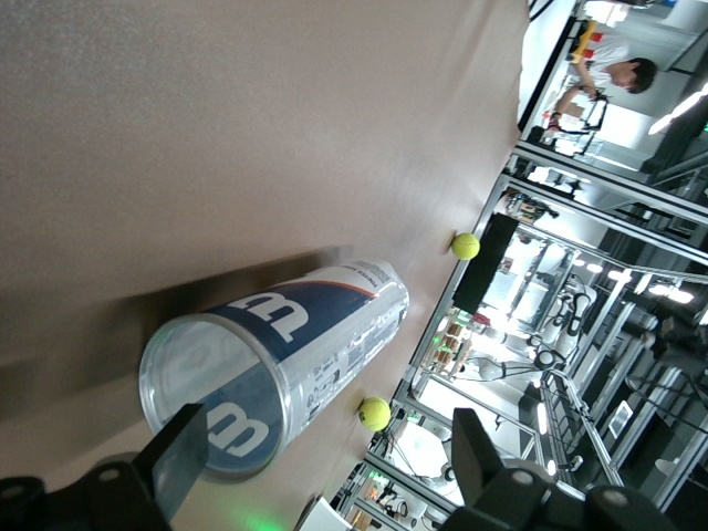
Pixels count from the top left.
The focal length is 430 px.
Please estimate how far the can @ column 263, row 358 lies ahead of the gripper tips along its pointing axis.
Roughly 0.006 metres.
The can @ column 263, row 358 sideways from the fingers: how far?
From here, 0.026 metres to the left.
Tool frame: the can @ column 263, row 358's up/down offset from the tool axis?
0.027 metres up.
